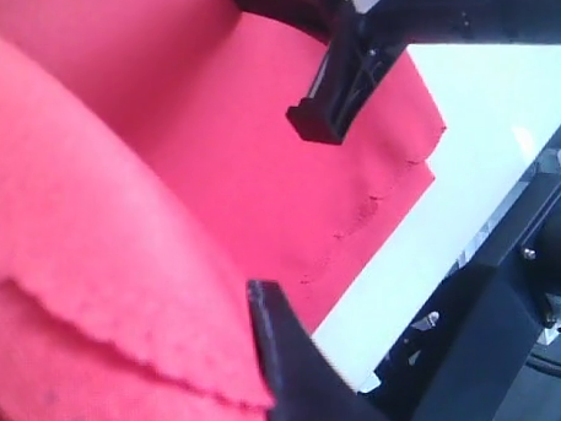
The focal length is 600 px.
Query: Which of the spot at pixel (x=538, y=55) and the spot at pixel (x=323, y=87) is the camera farther from? Answer in JSON.
Result: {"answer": "spot at pixel (x=538, y=55)"}
Query: Which is more close to camera, the spot at pixel (x=500, y=243) or the spot at pixel (x=492, y=16)? Answer in JSON.
Result: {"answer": "spot at pixel (x=492, y=16)"}
Query: Give an estimate of the distance between the spot at pixel (x=181, y=82) and the spot at pixel (x=501, y=401). Answer in cm. Answer in JSON.
Result: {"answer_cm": 43.0}
Query: quick q: the spot at pixel (x=181, y=82) farther from cam than the spot at pixel (x=346, y=168)? Answer in JSON.
Result: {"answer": false}
Query: is the spot at pixel (x=501, y=401) closer than 100 cm to the camera
Answer in JSON.
Result: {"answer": true}
Query: Give me the direct distance from the spot at pixel (x=538, y=55) to the spot at pixel (x=346, y=168). Answer in cm. Answer in JSON.
Result: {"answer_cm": 23.1}
